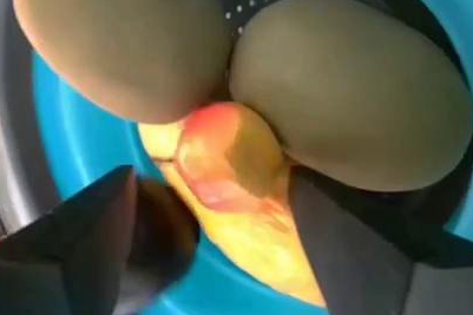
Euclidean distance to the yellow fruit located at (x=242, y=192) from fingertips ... 8 millimeters
